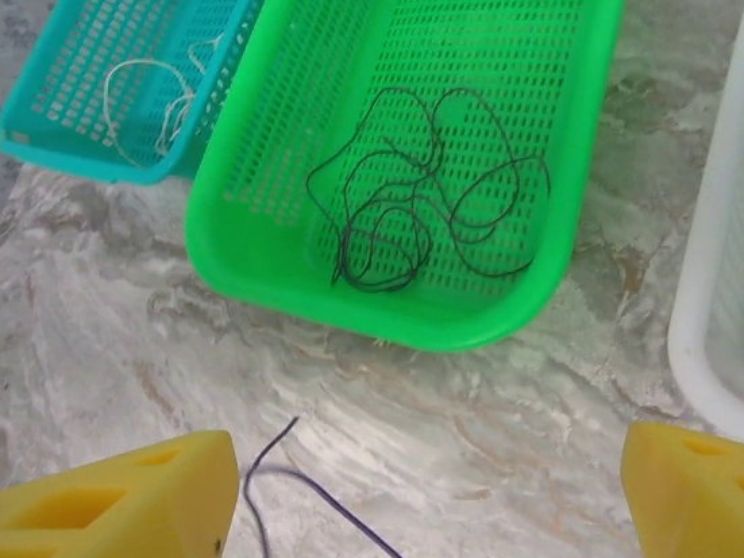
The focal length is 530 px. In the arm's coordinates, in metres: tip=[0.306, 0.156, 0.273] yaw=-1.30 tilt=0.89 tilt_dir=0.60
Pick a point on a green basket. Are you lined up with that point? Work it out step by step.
Green basket: pixel (382, 320)
Where the gripper would land if it went straight down: (591, 458)
Error right in the image ≈ -0.088 m
Error up in the image ≈ 0.071 m
Image right, in the arm's axes = (cos(yaw), sin(yaw)) = (cos(-1.30), sin(-1.30)) = (0.267, -0.964)
Image up, in the arm's axes = (-sin(yaw), cos(yaw)) = (0.964, 0.267)
Move = error right * image right + error up * image up = -0.088 * (0.267, -0.964) + 0.071 * (0.964, 0.267) = (0.045, 0.104) m
Goal = tip + move = (0.306, 0.156) + (0.045, 0.104) = (0.351, 0.260) m
Length of the move = sqrt(0.045^2 + 0.104^2) = 0.113 m
Lined up (within 0.02 m)? 0.113 >= 0.02, so no
